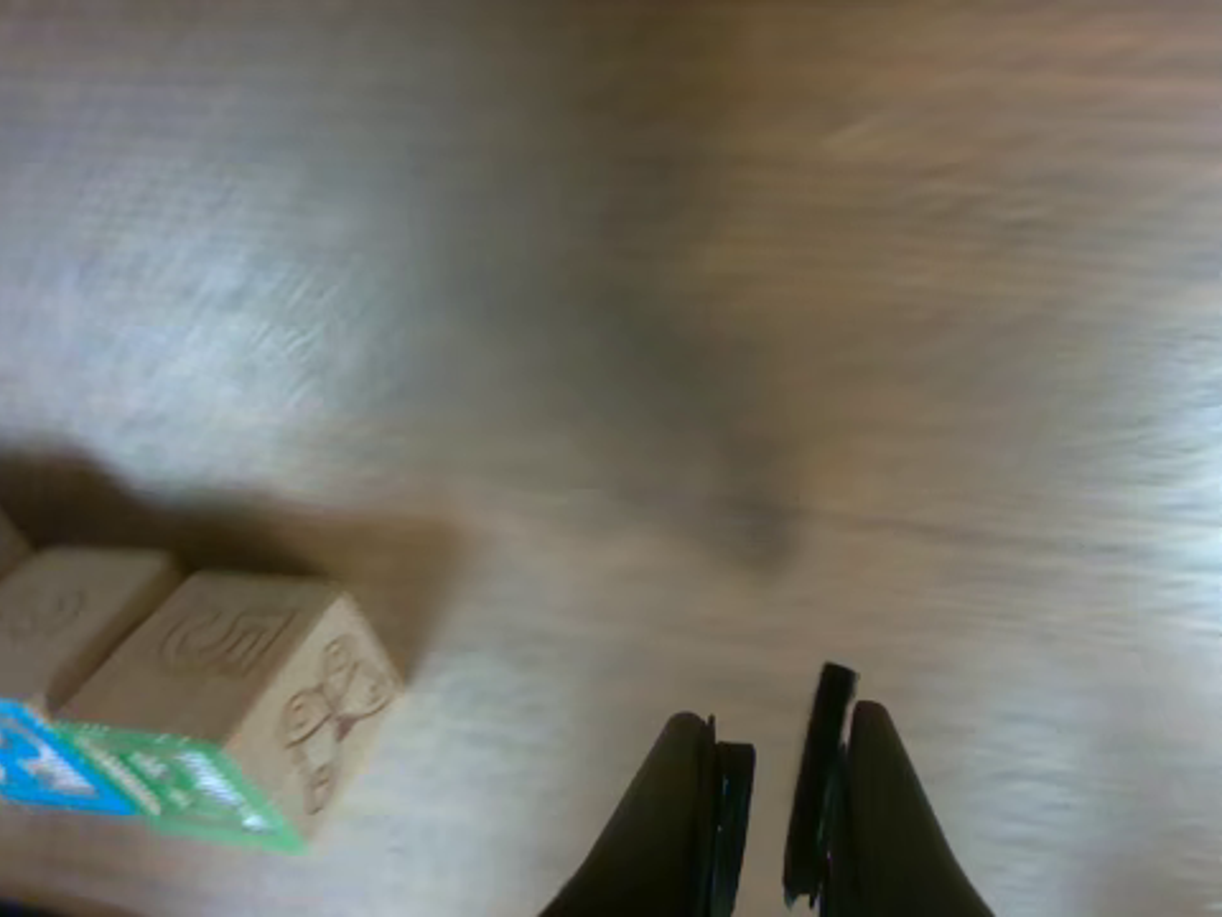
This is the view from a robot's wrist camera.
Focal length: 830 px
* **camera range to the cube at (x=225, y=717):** 116 millimetres
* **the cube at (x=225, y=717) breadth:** 45 millimetres
